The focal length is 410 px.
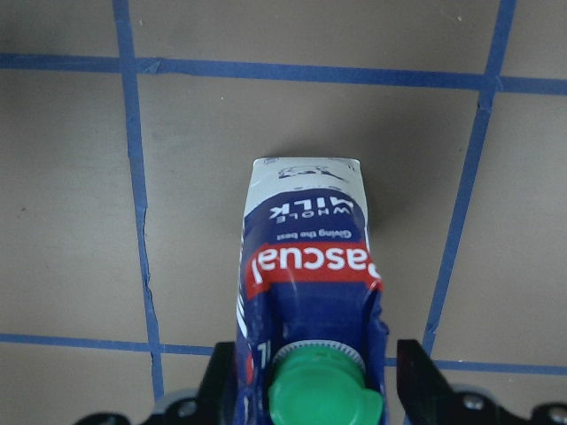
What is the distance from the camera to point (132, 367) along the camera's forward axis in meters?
0.377

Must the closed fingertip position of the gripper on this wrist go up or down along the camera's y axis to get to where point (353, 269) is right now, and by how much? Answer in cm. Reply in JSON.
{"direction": "up", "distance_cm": 3.9}

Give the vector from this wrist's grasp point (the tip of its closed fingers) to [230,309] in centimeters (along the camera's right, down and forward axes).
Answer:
(-5.8, 2.4, 18.6)

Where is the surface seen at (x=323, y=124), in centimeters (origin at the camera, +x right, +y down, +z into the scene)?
(2.6, -6.0, 28.1)

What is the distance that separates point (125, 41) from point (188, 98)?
0.170ft

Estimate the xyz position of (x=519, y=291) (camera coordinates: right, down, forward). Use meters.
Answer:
(0.188, 0.064, 0.329)

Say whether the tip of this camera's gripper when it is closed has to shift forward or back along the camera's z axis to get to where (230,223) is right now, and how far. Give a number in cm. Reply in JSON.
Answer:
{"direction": "forward", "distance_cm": 15.4}

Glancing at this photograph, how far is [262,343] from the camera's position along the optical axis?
129mm

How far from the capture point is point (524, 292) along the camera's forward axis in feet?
1.081

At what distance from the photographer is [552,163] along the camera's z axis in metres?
0.286

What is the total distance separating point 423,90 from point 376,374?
0.202m

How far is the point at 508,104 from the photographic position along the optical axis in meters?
0.271

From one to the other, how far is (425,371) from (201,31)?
23.2cm

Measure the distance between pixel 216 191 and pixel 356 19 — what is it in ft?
0.489

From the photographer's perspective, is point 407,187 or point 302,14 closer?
point 302,14

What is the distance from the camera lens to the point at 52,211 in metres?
0.315

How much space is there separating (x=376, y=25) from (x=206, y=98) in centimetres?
11.8

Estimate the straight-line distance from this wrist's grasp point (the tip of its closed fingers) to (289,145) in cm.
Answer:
16.5

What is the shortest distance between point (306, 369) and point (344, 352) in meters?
0.014

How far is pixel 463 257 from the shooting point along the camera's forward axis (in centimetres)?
31.8

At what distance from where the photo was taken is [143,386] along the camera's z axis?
1.269ft

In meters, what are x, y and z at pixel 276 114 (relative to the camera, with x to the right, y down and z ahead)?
(-0.006, -0.067, 0.280)

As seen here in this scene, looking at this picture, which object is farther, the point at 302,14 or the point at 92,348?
the point at 92,348

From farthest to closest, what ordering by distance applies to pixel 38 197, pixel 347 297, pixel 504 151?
pixel 38 197
pixel 504 151
pixel 347 297

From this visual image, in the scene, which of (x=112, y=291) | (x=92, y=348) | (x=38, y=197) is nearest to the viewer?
(x=38, y=197)

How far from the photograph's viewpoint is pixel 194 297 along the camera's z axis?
343mm

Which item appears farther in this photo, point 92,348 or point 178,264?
point 92,348
